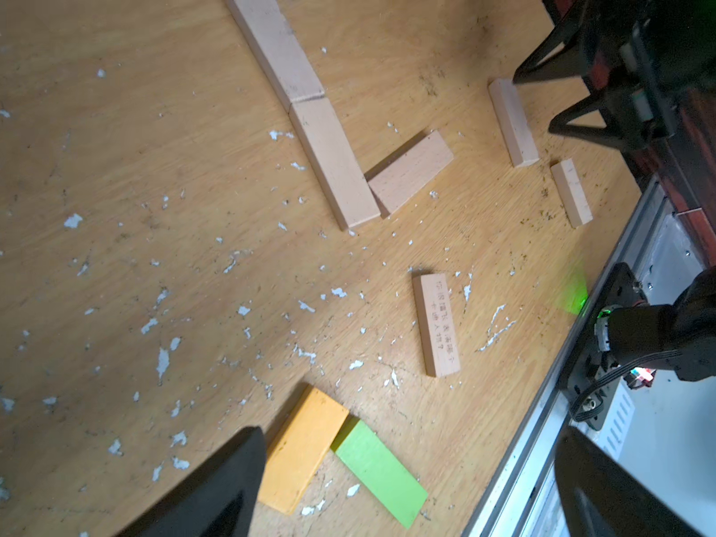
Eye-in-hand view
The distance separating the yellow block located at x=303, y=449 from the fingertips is 11.3 cm.
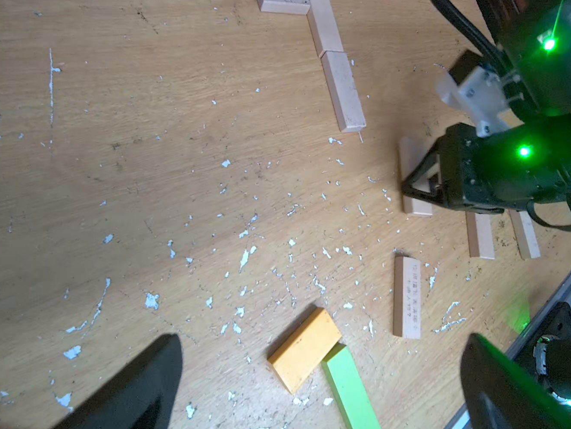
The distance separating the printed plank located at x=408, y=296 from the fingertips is 23.6 cm.
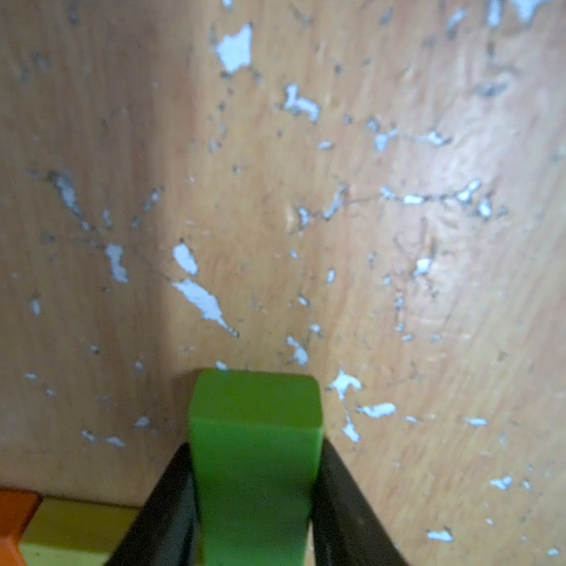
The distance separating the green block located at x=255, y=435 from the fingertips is 2.9 cm.
